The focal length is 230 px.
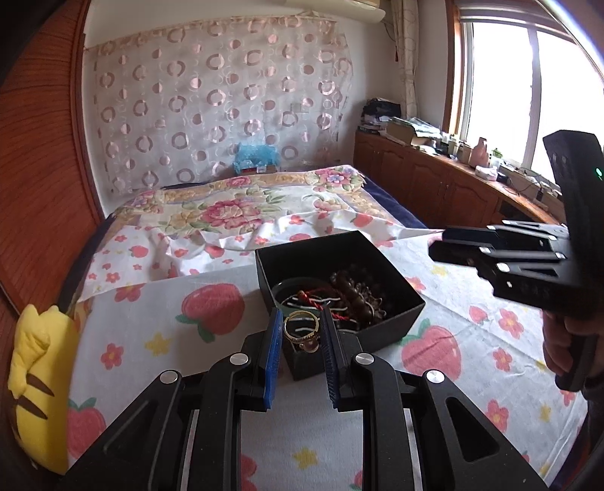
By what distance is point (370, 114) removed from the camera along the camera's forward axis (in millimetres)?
1793

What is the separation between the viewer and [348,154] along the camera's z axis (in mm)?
2118

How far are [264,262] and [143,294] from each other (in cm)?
17.4

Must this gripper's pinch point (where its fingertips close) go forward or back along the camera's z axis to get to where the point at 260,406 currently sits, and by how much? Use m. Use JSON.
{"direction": "back", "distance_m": 0.070}

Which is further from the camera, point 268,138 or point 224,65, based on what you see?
point 268,138

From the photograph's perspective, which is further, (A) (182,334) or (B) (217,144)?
(B) (217,144)

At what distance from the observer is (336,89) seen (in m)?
1.65

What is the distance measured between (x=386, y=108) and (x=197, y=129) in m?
1.64

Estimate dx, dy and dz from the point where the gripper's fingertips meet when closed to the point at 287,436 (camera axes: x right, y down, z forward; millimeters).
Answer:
(-11, 108, 14)

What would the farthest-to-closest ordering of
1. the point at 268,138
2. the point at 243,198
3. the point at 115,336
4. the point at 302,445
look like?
the point at 268,138 > the point at 243,198 > the point at 115,336 > the point at 302,445

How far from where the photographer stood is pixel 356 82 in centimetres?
167.2

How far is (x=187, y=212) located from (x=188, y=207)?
4.9 centimetres

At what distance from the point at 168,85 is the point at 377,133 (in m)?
1.84

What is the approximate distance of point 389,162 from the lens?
5.571ft

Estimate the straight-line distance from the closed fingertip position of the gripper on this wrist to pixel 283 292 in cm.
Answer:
13.0

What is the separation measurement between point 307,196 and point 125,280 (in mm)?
900

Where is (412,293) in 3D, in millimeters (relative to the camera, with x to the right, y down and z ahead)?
(105, 35, 200)

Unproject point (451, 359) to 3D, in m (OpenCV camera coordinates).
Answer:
(0.162, 0.110, 0.194)

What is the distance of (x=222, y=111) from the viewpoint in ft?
5.03

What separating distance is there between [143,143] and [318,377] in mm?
2066

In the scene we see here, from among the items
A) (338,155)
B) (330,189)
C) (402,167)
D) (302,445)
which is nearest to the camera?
(302,445)

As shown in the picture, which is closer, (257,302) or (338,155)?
(257,302)

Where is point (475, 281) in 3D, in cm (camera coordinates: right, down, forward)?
(27.2, 3.8, 28.9)

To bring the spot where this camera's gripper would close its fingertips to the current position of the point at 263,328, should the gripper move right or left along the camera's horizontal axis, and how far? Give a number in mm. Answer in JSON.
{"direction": "left", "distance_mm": 39}

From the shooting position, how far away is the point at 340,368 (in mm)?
72

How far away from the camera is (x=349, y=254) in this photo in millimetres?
280

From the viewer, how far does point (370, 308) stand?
0.22 metres
